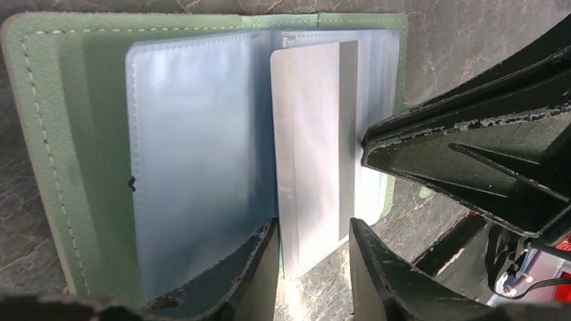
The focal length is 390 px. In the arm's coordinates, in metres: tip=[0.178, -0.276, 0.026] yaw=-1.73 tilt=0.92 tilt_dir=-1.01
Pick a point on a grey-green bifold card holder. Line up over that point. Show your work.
Grey-green bifold card holder: pixel (65, 48)
Spot straight below the gripper: (296, 220)
Offset right in the picture ≈ -0.068 m
Offset up in the picture ≈ 0.065 m
Picture right, in the arm's axes = (cos(yaw), sin(yaw)) = (cos(-1.73), sin(-1.73)) = (-0.159, -0.987)
Picture up, in the arm's axes = (-sin(yaw), cos(yaw)) = (0.987, -0.159)
Move = offset right × picture right + offset up × picture up = -0.068 × (-0.159, -0.987) + 0.065 × (0.987, -0.159) = (0.075, 0.057) m
Goal = tip + move = (0.178, -0.276) + (0.075, 0.057) = (0.253, -0.219) m
Length of the move = √(0.075² + 0.057²) = 0.094 m
Lined up before the move (within 0.02 m)? 0.094 ≥ 0.02, so no
